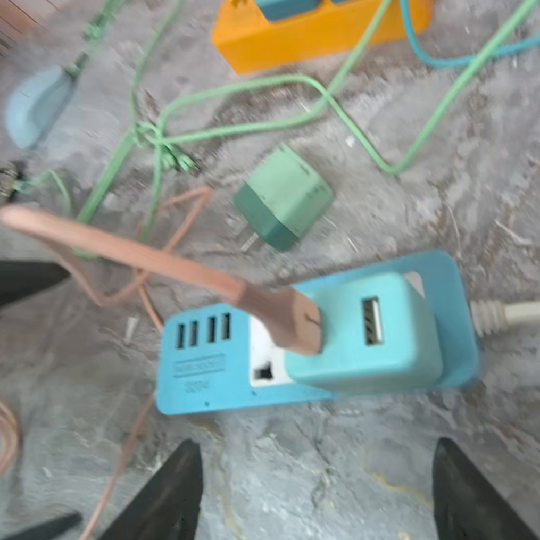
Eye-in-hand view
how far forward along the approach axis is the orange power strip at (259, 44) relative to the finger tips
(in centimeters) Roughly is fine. In the pointing direction, the distance still to close between the jaws and the orange power strip at (259, 44) is 23 centimeters.
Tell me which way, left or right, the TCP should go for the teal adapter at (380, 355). Horizontally, the teal adapter at (380, 355) is offset from the gripper to the right.
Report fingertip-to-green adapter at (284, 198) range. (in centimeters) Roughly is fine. The green adapter at (284, 198) is located 13 centimeters from the end effector's fingertips.
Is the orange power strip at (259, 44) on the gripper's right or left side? Measured against the claw, the orange power strip at (259, 44) lies left.
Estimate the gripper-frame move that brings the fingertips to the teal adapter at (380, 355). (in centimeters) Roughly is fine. Using the gripper's own axes, the move from the fingertips to the teal adapter at (380, 355) is 2 centimeters to the right, 2 centimeters up and 1 centimeter forward.
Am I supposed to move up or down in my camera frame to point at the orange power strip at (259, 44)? In image space, the end effector points at the orange power strip at (259, 44) after moving up.
